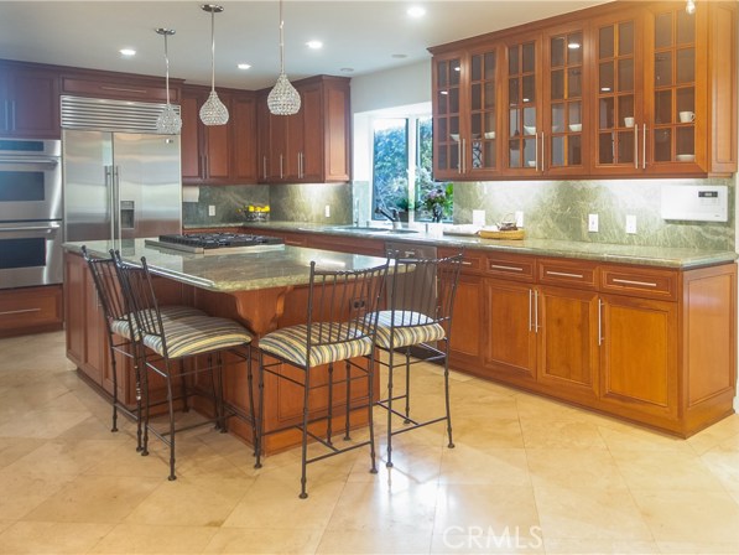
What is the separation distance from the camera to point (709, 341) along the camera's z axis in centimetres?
377

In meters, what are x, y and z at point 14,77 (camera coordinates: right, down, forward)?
(-3.01, -1.70, 5.97)

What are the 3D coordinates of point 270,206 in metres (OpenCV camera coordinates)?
(-1.15, -0.83, 8.16)

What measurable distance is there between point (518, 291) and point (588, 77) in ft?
4.45

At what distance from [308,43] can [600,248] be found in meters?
2.65

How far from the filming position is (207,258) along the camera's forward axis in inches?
151

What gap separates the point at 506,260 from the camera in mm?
4378

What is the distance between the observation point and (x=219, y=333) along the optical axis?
318 centimetres

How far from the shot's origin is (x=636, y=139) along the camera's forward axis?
3.99m

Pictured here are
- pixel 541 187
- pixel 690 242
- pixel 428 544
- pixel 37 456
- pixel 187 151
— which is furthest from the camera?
pixel 187 151

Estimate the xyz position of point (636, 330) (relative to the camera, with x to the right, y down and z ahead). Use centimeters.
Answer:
(142, 28, 373)

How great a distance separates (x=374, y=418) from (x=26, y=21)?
3439 millimetres

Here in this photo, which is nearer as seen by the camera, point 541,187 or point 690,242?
point 690,242

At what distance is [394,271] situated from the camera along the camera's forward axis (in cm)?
316

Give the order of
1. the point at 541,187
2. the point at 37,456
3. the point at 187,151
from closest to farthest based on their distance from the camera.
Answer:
1. the point at 37,456
2. the point at 541,187
3. the point at 187,151

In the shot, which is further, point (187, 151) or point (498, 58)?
point (187, 151)

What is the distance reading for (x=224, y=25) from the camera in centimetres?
472

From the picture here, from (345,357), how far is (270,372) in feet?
1.48

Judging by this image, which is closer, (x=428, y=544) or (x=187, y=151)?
(x=428, y=544)

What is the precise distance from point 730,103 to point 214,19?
315cm

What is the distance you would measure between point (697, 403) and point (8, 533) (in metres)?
3.28

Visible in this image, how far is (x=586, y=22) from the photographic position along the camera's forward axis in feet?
13.9

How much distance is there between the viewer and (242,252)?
4.10 metres
